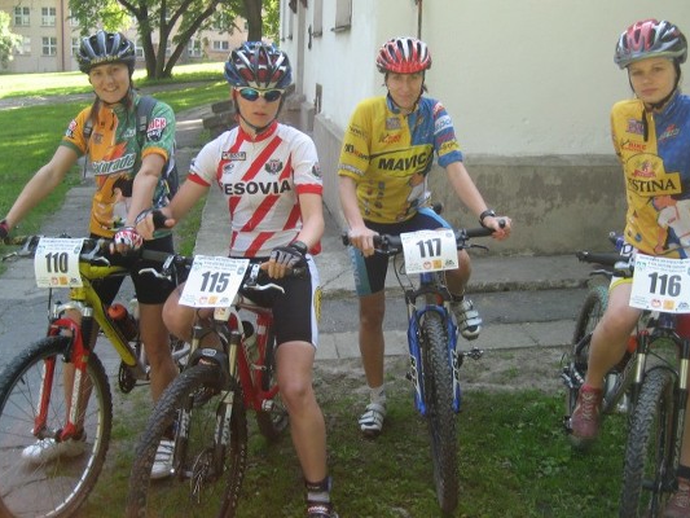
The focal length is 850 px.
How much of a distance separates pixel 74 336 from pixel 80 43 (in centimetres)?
136

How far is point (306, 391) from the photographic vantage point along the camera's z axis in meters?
3.45

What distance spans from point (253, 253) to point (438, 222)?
3.44 ft

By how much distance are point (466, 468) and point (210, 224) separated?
18.2 ft

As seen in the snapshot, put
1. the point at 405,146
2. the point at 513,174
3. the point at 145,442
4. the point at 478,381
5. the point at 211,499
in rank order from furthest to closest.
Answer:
the point at 513,174 → the point at 478,381 → the point at 405,146 → the point at 211,499 → the point at 145,442

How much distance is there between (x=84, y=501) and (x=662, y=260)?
8.68 ft

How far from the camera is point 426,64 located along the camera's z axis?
4031 mm

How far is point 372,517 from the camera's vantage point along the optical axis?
372 cm

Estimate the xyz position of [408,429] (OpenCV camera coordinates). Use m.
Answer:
(0.34, 0.92, 4.59)

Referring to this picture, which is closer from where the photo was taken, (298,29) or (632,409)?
(632,409)

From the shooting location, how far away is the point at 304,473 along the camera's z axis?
355 centimetres

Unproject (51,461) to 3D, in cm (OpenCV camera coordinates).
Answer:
(-132, 91, 386)

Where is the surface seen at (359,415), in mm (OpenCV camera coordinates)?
(81, 881, 4804)

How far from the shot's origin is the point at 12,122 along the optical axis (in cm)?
2275

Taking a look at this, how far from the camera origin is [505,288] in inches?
277

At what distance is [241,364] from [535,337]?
10.0ft

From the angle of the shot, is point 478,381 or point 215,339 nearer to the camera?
point 215,339

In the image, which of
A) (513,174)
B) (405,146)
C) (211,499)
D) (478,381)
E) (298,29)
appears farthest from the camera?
(298,29)

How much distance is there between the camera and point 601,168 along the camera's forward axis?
7.63 m

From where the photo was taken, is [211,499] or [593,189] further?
[593,189]

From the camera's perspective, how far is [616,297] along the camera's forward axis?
11.7 ft

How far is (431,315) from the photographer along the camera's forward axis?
3.86 m

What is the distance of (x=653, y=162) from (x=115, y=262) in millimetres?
2388
